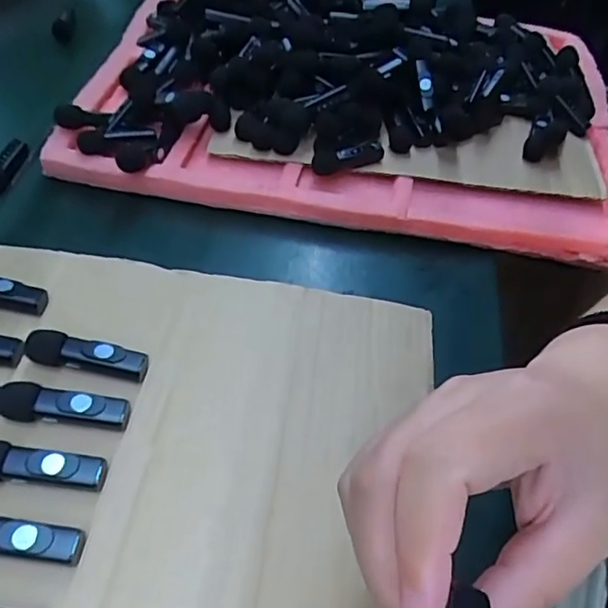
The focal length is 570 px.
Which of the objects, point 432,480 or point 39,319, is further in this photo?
point 39,319

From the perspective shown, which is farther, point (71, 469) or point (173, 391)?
point (173, 391)

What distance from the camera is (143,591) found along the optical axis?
0.810 feet

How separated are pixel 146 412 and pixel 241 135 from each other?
11.10 inches

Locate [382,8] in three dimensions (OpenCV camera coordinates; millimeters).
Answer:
(75, -280, 546)

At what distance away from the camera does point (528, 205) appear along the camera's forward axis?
484 mm

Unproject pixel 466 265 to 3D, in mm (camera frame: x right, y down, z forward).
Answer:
(134, -31, 464)

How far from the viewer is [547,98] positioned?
537mm

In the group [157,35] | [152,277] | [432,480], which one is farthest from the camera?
[157,35]

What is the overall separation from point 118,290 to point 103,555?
16.0cm

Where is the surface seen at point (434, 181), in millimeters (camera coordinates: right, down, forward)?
(111, -105, 487)

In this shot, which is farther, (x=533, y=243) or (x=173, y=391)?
(x=533, y=243)

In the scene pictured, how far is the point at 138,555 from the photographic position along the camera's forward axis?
0.841 feet

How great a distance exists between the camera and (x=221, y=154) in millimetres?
489

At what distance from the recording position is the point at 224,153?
48.9 centimetres

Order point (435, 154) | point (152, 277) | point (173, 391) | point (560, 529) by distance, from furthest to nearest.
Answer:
point (435, 154) > point (152, 277) > point (173, 391) > point (560, 529)

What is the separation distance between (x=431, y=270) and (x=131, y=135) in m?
0.273

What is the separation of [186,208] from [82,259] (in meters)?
0.129

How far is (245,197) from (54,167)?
0.158 metres

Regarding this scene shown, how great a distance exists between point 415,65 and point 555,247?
0.205m

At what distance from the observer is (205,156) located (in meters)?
0.493

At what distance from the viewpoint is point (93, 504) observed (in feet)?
0.883

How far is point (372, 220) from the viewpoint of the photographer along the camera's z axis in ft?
1.514
